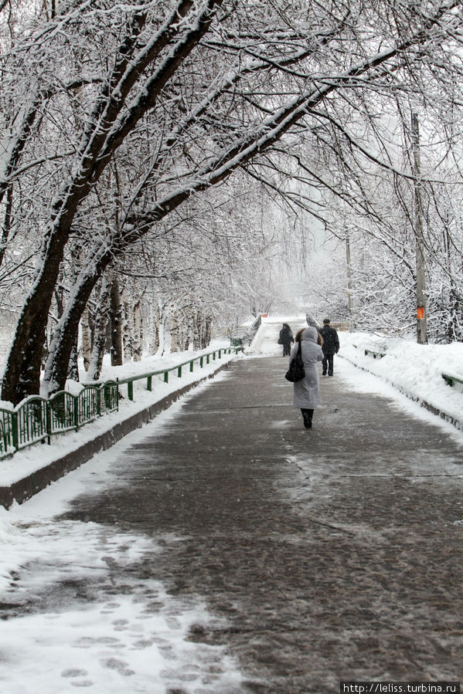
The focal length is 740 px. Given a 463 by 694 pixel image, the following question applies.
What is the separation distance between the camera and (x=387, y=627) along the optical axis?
13.9 feet

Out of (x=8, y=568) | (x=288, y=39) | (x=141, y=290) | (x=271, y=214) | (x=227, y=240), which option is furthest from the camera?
(x=141, y=290)

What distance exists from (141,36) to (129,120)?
3.47ft

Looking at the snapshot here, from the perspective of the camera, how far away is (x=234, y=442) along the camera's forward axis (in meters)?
12.1

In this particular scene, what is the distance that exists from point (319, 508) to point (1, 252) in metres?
8.42

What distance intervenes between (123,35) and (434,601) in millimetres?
7720

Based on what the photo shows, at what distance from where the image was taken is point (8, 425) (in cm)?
842

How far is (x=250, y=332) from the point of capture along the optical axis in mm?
68062

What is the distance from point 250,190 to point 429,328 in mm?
17441

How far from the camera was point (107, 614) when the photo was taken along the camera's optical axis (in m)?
4.52

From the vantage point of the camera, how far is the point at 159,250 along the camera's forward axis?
51.4 ft

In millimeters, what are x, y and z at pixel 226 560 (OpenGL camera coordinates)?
(-35, -1620, -5656)

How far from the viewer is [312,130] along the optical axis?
38.2 ft

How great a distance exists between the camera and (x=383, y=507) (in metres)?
7.30

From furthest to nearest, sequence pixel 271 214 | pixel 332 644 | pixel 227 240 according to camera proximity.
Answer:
pixel 271 214 → pixel 227 240 → pixel 332 644

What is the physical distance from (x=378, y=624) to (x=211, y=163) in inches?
352

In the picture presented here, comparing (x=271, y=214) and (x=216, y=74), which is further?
(x=271, y=214)

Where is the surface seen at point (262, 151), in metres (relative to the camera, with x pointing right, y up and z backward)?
(0.50, 3.16, -12.03)

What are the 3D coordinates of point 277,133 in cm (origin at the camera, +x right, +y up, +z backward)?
(70, 322, -1122)

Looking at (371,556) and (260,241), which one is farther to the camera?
(260,241)

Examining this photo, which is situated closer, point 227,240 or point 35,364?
point 35,364

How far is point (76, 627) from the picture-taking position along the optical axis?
4.33 m

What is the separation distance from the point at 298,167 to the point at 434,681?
11.5 meters
